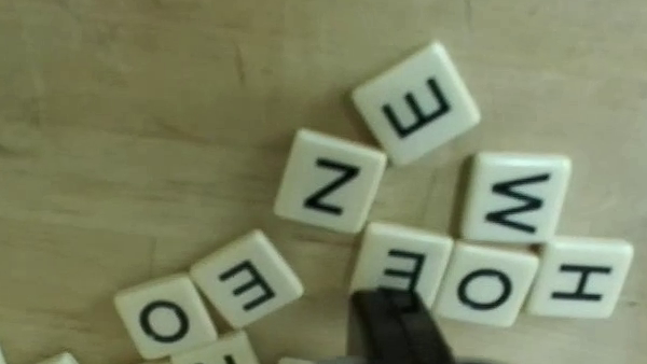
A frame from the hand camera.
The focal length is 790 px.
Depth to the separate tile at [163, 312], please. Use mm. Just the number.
177
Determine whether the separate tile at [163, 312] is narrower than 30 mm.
yes
